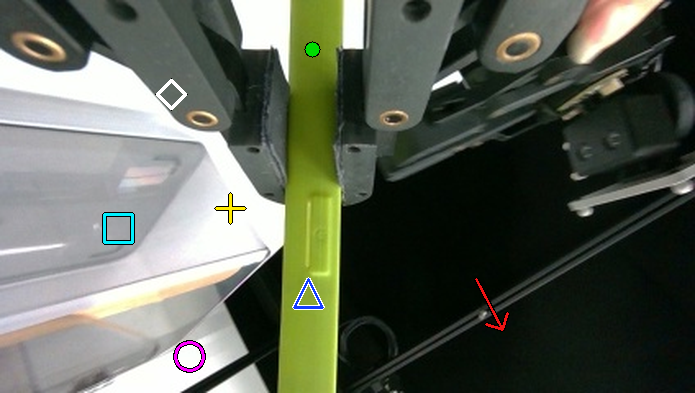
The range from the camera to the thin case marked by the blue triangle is 7.7 centimeters.
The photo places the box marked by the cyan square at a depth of 17.2 centimeters.
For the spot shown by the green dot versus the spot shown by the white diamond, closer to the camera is the spot shown by the white diamond.
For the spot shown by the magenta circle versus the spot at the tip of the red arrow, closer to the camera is the spot at the tip of the red arrow.
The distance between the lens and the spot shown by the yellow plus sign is 23.9 centimeters.
